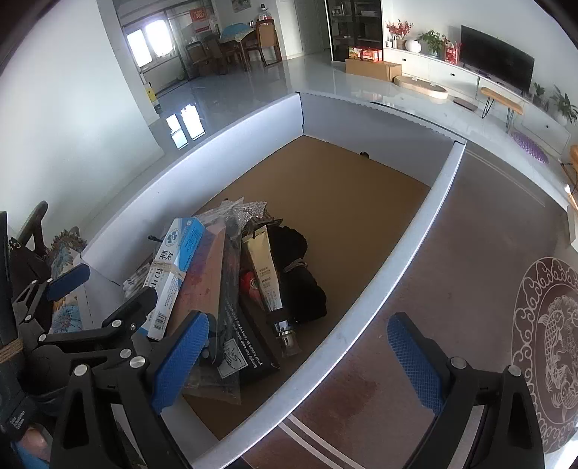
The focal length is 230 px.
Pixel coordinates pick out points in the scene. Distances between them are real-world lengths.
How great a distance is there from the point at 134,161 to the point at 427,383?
7.056ft

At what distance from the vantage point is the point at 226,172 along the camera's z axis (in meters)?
0.366

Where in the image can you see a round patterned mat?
(554, 348)

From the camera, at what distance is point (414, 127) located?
0.881ft

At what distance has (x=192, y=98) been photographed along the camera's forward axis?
9.249 feet

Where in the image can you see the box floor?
(348, 187)

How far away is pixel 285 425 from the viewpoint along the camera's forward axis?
0.170 metres

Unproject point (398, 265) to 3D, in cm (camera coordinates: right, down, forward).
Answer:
(7.7, 2.1, 14.9)

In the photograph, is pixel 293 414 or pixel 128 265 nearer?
pixel 293 414

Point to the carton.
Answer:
[176, 269]

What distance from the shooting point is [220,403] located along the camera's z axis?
0.187 metres

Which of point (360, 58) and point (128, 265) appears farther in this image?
point (360, 58)

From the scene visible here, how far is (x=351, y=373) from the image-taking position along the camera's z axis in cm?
19.2

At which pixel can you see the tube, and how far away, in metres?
(264,277), 0.236 metres

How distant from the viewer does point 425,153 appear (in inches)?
11.14

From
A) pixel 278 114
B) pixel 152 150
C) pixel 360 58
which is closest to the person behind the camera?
pixel 278 114

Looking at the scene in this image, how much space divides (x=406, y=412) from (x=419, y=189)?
0.304 m

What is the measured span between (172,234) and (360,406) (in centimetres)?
28.4

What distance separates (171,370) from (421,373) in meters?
0.096

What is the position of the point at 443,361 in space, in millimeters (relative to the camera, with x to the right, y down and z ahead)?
(56, 45, 60)

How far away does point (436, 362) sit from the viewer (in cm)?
6.1
